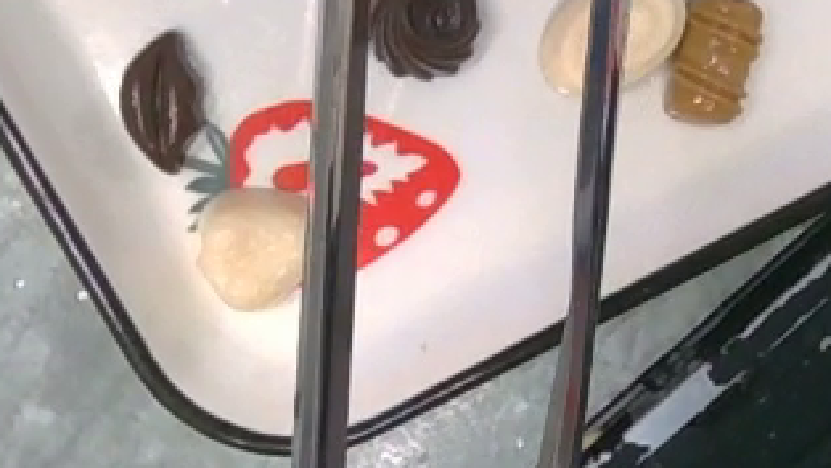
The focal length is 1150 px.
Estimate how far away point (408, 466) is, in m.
0.316
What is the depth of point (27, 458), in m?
0.299
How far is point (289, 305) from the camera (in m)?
0.293
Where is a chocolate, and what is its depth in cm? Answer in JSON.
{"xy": [424, 22], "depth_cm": 26.9}
